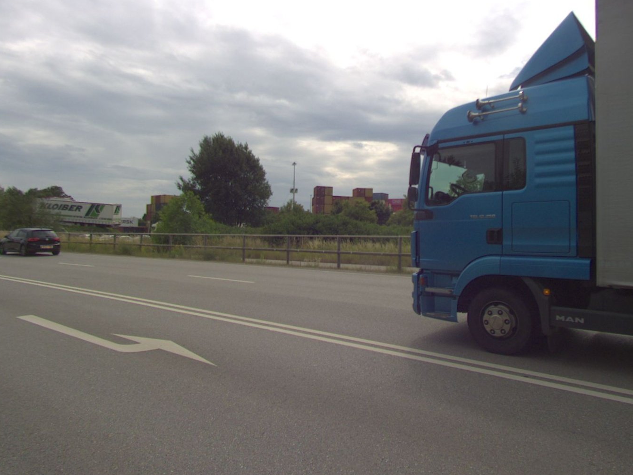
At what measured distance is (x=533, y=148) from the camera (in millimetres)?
4822

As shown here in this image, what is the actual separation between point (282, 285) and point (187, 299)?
281 centimetres

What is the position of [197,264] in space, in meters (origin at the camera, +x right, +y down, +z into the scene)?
(-4.85, 1.07, 19.32)

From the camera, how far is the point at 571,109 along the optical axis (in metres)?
4.87

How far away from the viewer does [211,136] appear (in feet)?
188

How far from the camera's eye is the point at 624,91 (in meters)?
4.50

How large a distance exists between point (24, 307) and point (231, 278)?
18.9 feet

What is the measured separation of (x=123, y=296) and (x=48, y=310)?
1785 millimetres

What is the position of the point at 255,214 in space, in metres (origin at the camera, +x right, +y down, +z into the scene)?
(-7.16, -2.69, 55.67)

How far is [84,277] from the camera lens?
1464cm

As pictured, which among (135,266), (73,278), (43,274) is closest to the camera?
(73,278)

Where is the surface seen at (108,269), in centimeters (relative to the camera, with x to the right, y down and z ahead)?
(-762, 113, 1749)

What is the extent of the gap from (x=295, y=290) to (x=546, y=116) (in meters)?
7.00

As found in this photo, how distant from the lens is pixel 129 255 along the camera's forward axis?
25.6 metres

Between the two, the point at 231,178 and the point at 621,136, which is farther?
the point at 231,178

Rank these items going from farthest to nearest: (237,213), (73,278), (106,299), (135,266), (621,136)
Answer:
(237,213)
(135,266)
(73,278)
(106,299)
(621,136)

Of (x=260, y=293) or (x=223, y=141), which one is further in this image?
(x=223, y=141)

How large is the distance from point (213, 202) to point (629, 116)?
50769 millimetres

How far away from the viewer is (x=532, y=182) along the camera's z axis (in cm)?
490

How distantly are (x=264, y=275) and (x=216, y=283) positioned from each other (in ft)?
8.14

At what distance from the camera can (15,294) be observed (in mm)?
10661

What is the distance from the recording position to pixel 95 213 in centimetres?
7518

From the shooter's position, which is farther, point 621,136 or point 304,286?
point 304,286
